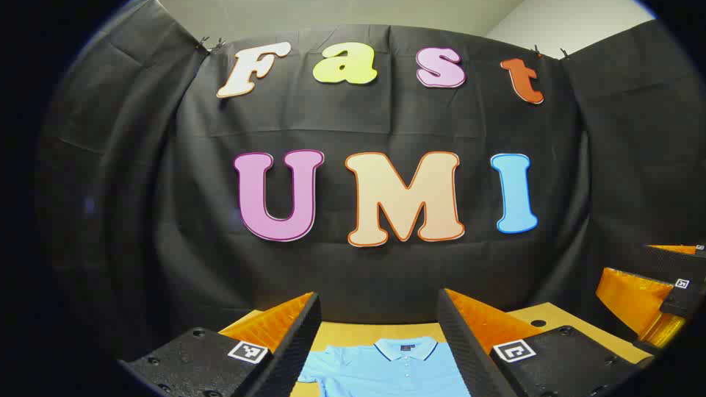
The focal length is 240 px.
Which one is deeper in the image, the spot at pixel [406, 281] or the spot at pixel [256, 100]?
The spot at pixel [256, 100]
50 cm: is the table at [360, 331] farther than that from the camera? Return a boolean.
True
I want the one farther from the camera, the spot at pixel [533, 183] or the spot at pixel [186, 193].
The spot at pixel [186, 193]
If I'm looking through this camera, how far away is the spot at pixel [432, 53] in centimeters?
About 75.7 cm
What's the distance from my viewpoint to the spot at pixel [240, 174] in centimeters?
About 71.6 cm
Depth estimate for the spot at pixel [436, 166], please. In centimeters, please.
About 65.9 cm
